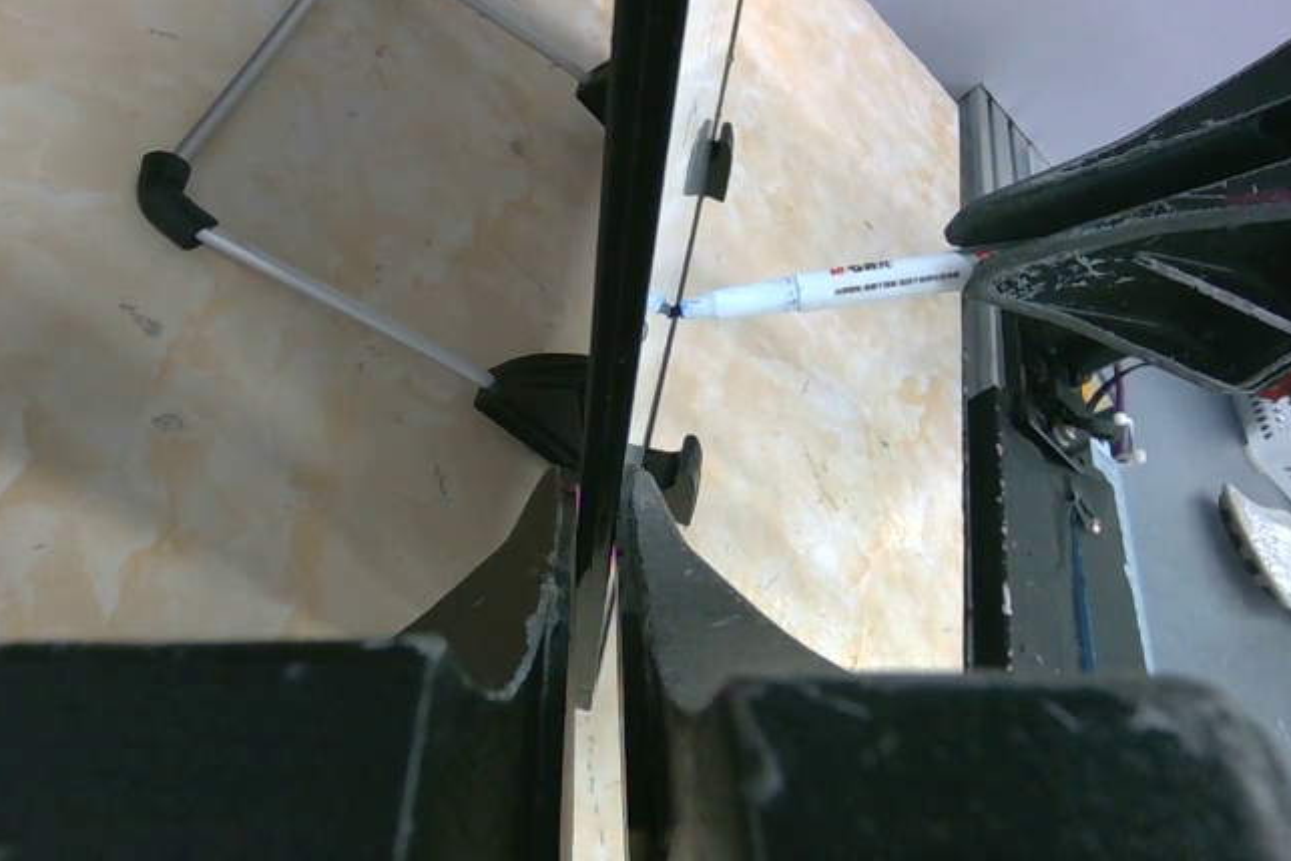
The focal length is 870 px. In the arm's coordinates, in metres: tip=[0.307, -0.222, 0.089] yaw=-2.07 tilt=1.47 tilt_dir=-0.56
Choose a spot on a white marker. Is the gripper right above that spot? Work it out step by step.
White marker: at (852, 283)
Going straight down, the gripper lands at: (400, 621)
Error right in the image ≈ 0.069 m
Error up in the image ≈ 0.072 m
Image right, in the arm's axes = (cos(yaw), sin(yaw)) = (cos(-2.07), sin(-2.07)) = (-0.479, -0.878)
Image up, in the arm's axes = (-sin(yaw), cos(yaw)) = (0.878, -0.479)
Move = error right × image right + error up × image up = 0.069 × (-0.479, -0.878) + 0.072 × (0.878, -0.479) = (0.030, -0.095) m
New position = tip + move = (0.307, -0.222) + (0.030, -0.095) = (0.337, -0.317) m
Distance to move = √(0.030² + (-0.095)²) = 0.100 m
Lined up (within 0.02 m)? 0.100 ≥ 0.02, so no
